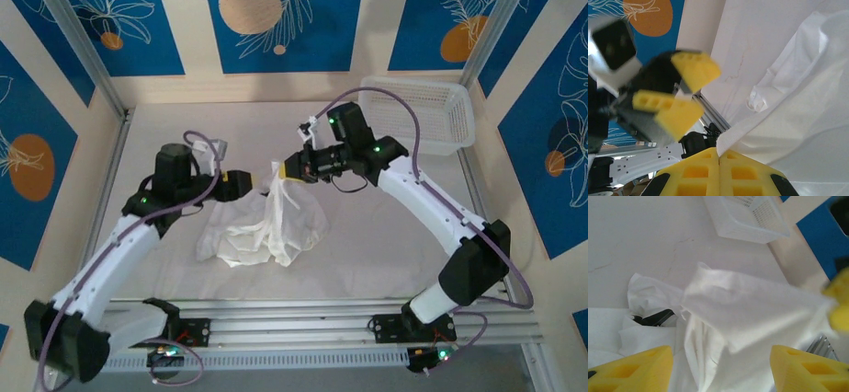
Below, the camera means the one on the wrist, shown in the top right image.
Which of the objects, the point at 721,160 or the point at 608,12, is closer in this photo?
the point at 721,160

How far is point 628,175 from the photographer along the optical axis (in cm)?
40.6

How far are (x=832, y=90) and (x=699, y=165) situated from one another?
288 mm

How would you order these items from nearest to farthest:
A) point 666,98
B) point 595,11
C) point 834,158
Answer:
1. point 666,98
2. point 834,158
3. point 595,11

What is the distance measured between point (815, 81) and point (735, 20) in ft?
1.131

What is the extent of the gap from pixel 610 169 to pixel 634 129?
0.350 meters

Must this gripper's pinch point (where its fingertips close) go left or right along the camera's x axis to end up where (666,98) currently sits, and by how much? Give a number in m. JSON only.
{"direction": "left", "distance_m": 0.047}

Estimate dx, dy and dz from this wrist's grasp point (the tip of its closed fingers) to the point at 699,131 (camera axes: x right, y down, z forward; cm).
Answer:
(-8.3, 11.3, 60.8)

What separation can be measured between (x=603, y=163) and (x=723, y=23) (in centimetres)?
57.5

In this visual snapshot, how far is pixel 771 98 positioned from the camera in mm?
321

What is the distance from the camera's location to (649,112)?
0.431ft

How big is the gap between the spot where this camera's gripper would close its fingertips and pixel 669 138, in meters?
0.066

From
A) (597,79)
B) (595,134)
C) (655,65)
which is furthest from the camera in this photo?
(595,134)

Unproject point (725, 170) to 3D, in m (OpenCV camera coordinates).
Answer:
(0.003, 0.030, 0.066)

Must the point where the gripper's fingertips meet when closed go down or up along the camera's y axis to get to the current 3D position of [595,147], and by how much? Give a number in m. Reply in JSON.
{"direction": "down", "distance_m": 0.044}

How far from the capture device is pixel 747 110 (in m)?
0.458

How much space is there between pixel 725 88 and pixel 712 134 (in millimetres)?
175

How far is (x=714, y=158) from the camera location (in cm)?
7.6

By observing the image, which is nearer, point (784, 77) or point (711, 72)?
point (711, 72)

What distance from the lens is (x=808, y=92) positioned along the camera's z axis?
0.962ft

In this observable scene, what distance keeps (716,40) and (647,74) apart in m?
0.483

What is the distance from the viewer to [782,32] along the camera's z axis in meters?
0.374

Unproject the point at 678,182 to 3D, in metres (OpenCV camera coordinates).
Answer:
(-0.014, 0.031, 0.059)

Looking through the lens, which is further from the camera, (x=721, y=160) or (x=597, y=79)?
(x=597, y=79)

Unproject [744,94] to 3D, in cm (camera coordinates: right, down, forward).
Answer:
(7.9, -1.0, 47.5)

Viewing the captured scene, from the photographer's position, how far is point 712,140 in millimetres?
522

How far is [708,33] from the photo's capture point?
664 mm
